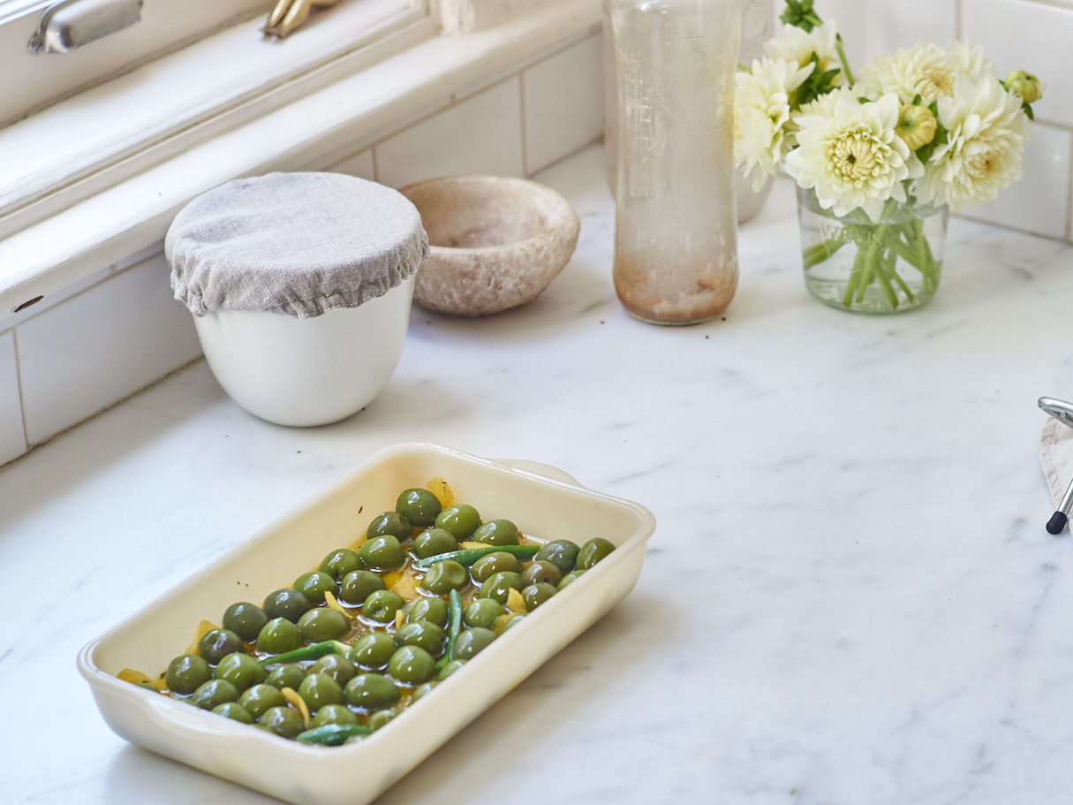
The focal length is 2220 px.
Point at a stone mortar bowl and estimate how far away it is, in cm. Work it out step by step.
Location: (490, 241)
Endpoints: (419, 267), (578, 220)
Size in pixels = √((578 - 419)² + (267 - 220)²) = 166 px
Real size ≈ 10.5 cm
Distance from the camera = focal length × real size / size in pixels = 2220 × 10.5 / 166 = 140.4 cm
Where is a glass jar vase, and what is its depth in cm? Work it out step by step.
Location: (872, 256)
Endpoints: (800, 246), (942, 262)
Size in pixels = √((942 - 800)² + (262 - 246)²) = 143 px
Real size ≈ 9.1 cm
Distance from the camera = focal length × real size / size in pixels = 2220 × 9.1 / 143 = 141.3 cm
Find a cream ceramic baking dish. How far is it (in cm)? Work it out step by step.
Location: (297, 556)
Endpoints: (114, 731), (643, 508)
Size in pixels = √((643 - 114)² + (731 - 508)²) = 574 px
Real size ≈ 27.9 cm
Distance from the camera = focal length × real size / size in pixels = 2220 × 27.9 / 574 = 107.9 cm
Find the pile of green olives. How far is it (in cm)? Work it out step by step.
Location: (375, 621)
Endpoints: (148, 688), (606, 542)
Size in pixels = √((606 - 148)² + (688 - 542)²) = 481 px
Real size ≈ 23.5 cm
Distance from the camera = focal length × real size / size in pixels = 2220 × 23.5 / 481 = 108.5 cm
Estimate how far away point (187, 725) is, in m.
1.013
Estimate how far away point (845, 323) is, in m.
1.427
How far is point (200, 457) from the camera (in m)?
1.287
